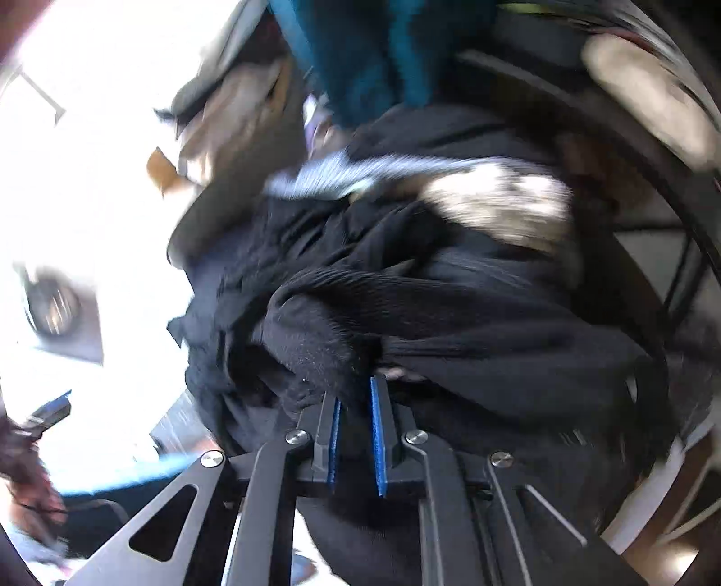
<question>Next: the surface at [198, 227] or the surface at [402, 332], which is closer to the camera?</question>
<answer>the surface at [402, 332]</answer>
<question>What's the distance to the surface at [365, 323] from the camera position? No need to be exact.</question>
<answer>12 cm</answer>
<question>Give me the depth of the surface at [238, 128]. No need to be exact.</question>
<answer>32 cm</answer>
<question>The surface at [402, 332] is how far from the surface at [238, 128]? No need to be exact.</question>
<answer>39 cm</answer>
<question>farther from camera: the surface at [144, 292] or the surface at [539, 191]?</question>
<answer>the surface at [144, 292]</answer>
